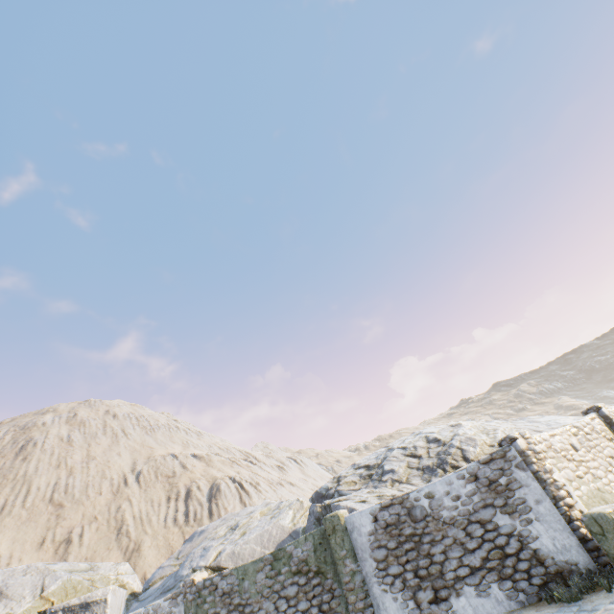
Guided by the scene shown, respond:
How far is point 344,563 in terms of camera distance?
9125 millimetres

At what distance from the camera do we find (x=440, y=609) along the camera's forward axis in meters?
7.86

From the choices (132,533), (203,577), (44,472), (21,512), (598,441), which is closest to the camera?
(598,441)

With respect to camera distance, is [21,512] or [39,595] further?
[21,512]

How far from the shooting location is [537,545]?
7.53 metres

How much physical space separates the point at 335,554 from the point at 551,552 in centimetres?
562

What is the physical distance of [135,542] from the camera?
3291 centimetres

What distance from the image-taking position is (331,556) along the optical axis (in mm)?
9484

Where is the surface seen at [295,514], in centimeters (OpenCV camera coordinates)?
(-54, 1020, 1507)

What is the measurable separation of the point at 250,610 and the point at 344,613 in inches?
131

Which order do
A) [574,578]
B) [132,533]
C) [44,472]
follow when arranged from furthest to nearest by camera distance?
[44,472] → [132,533] → [574,578]

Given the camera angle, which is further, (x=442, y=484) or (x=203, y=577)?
(x=203, y=577)

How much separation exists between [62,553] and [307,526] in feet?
115

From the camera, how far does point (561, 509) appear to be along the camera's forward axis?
753 cm

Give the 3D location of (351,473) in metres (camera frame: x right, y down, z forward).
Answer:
(2.91, 10.86, 20.03)

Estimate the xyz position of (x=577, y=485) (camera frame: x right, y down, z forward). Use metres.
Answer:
(7.37, 4.88, 8.38)

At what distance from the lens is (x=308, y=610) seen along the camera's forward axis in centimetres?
921

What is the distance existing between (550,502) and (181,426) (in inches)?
3187

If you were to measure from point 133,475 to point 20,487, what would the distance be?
534 inches

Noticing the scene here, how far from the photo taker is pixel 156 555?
30.9 m

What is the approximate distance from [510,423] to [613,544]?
17.5 metres

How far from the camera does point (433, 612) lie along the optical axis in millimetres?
7902

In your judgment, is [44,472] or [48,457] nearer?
[44,472]
